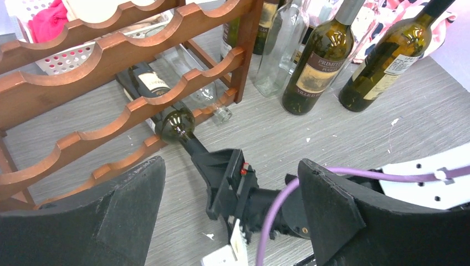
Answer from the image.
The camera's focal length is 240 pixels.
Determine if the end effector, advanced 50cm along its pointing direction, would still be short of the wine bottle near <400, 47>.
No.
Distance from the jaw tips to the wine rack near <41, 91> along the approach axis? Use centimetres. Round it.
9
The wine rack is on the left or the right of the end effector?
left
For alignment with the wine bottle near <400, 47>, would you move the gripper left or right?
right
